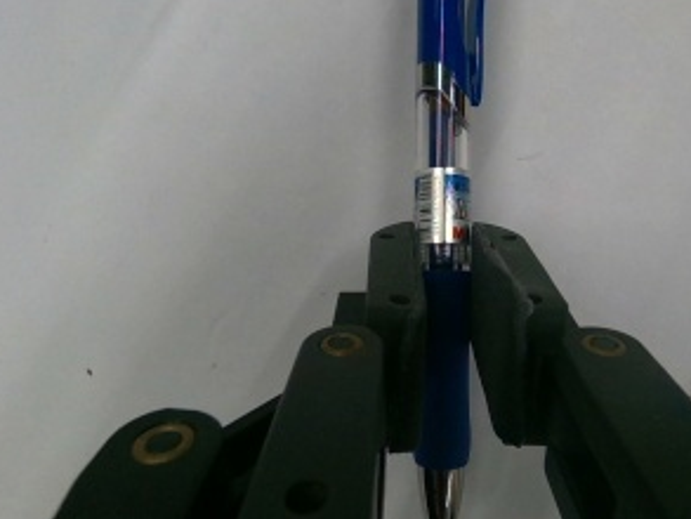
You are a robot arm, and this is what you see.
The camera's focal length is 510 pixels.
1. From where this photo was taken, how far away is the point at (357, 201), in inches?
Along the camera's viewing axis, the point at (357, 201) is 4.6 in out.
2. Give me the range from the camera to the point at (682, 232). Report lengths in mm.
The point at (682, 232) is at a depth of 119 mm.
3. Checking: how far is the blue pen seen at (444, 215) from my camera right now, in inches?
The blue pen seen at (444, 215) lies at roughly 3.9 in from the camera.
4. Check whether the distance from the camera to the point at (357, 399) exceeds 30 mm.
Yes.
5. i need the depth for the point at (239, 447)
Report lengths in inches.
The camera sees the point at (239, 447) at a depth of 2.7 in.
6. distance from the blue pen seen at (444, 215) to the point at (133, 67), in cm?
Measured in 3D, the distance from the blue pen seen at (444, 215) to the point at (133, 67) is 8.2 cm.
